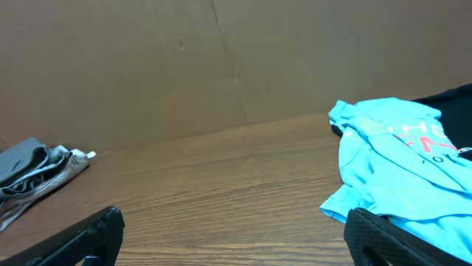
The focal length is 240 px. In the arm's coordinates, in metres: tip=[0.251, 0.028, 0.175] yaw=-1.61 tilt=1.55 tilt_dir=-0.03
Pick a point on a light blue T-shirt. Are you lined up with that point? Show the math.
Light blue T-shirt: at (405, 172)
Spot straight below the gripper: below the image
Error right in the image ~ 0.178 m
Error up in the image ~ 0.172 m
Image right, in the arm's axes = (cos(yaw), sin(yaw)) = (cos(-1.61), sin(-1.61)) = (-0.039, -0.999)
Image up, in the arm's axes = (-sin(yaw), cos(yaw)) = (0.999, -0.039)
Move = error right * image right + error up * image up = 0.178 * (-0.039, -0.999) + 0.172 * (0.999, -0.039) = (0.165, -0.185) m
Goal = tip + move = (0.251, 0.028) + (0.165, -0.185) = (0.416, -0.157) m
Distance to move = sqrt(0.165**2 + (-0.185)**2) = 0.248 m
Lined up (within 0.02 m)? 0.248 >= 0.02, so no
